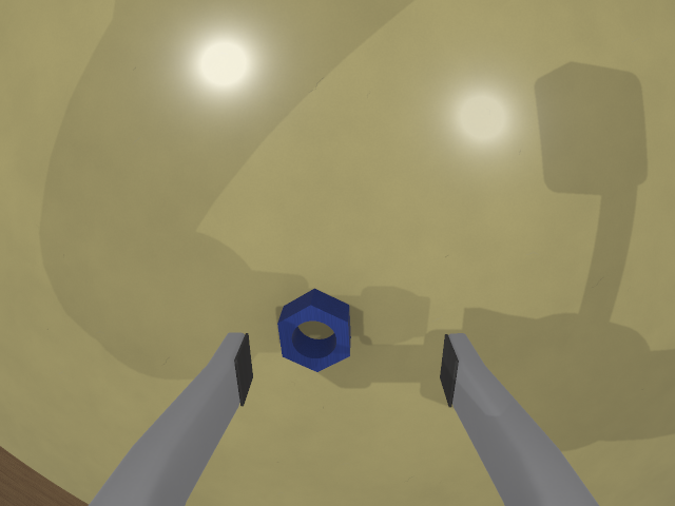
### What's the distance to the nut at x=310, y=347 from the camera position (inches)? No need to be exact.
The nut at x=310, y=347 sits about 8 in away.

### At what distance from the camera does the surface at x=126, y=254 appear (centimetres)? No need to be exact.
The depth is 21 cm.

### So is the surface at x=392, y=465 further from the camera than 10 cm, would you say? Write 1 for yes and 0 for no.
1

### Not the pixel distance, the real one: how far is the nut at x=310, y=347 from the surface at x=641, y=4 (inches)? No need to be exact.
My estimate is 9 in.

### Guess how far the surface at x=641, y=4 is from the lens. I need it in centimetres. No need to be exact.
Its depth is about 15 cm.

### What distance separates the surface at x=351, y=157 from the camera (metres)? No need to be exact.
That's 0.19 m.

